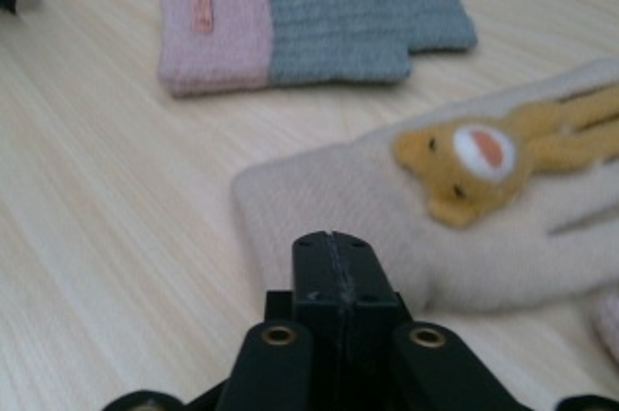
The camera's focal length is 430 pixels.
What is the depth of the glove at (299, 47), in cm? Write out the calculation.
Physical size ≈ 14.7 cm
Edges: (163, 47), (467, 47)
Apparent size = 467 - 163 = 304 px
Depth = focal length × physical size / apparent size = 430 × 14.7 / 304 = 20.8 cm
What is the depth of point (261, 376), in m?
0.060
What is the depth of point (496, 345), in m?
0.143
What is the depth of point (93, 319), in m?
0.152
